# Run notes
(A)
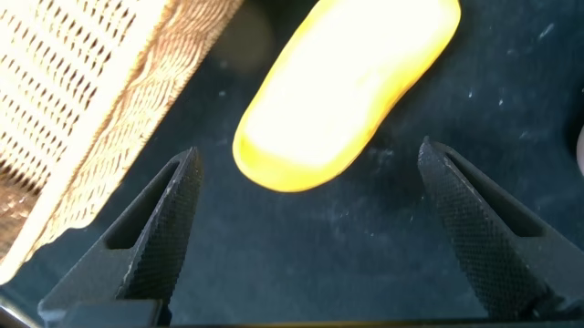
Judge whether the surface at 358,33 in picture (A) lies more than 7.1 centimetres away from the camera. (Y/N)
Y
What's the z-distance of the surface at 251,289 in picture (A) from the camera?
The depth is 23.7 centimetres.
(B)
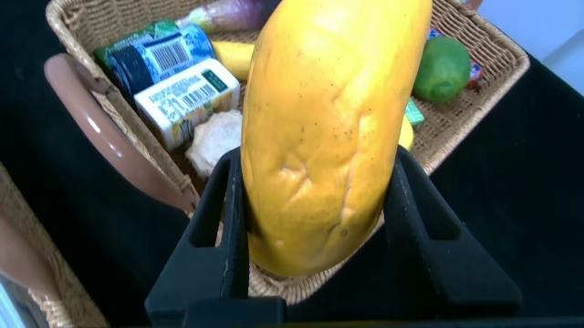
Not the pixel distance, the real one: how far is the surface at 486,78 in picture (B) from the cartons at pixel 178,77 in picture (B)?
~36.4 centimetres
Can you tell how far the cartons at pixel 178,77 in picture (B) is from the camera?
About 24.4 centimetres.
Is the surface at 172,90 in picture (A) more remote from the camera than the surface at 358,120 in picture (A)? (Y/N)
Y
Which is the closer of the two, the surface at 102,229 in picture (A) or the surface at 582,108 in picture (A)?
The nearer one is the surface at 582,108 in picture (A).
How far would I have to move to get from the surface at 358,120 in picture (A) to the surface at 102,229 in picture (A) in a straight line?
Best guess: 23.7 centimetres.
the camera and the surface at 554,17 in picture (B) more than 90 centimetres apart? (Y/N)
N
